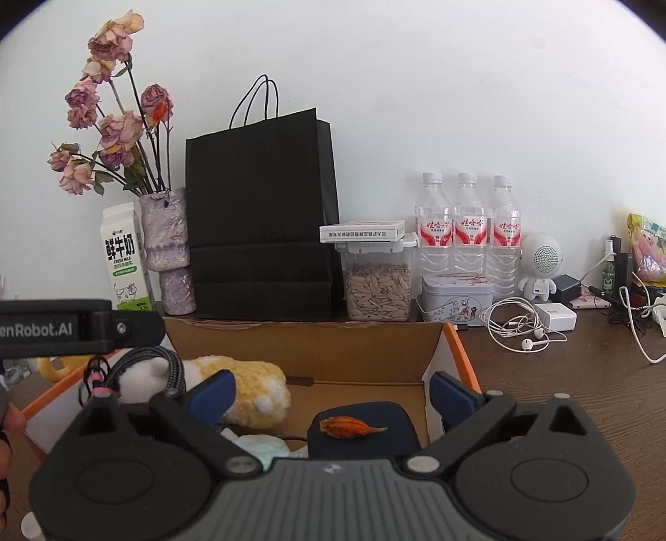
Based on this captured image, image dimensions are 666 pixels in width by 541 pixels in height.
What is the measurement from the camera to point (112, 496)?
37mm

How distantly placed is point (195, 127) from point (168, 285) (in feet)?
1.11

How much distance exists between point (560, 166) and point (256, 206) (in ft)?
1.83

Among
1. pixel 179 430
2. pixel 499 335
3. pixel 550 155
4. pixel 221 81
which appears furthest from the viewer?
pixel 221 81

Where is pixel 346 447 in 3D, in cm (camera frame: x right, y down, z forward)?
(0.8, 8.8, 17.2)

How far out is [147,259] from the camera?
0.51 meters

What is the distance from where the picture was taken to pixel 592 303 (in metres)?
0.43

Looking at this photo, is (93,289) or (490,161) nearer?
(490,161)

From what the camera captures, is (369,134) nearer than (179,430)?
No

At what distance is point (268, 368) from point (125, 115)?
48.5cm

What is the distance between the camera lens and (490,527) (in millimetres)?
36

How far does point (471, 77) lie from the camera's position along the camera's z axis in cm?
41.2

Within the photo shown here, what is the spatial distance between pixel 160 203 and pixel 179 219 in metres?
0.05

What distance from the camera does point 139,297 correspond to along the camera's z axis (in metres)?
0.51

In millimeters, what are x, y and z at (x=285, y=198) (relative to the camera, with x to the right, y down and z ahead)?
(-72, -152, 441)

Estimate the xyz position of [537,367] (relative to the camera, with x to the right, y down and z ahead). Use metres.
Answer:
(0.239, 0.079, 0.301)

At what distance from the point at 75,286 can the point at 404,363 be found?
3.383ft

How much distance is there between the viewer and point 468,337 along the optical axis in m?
0.39

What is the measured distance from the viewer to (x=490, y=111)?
42.8 centimetres

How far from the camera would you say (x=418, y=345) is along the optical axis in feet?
0.94

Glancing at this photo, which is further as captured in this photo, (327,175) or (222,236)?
(222,236)

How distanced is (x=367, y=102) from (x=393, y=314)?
1.226ft

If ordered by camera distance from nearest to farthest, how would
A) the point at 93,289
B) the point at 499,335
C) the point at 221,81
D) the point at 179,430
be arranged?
the point at 179,430, the point at 499,335, the point at 221,81, the point at 93,289
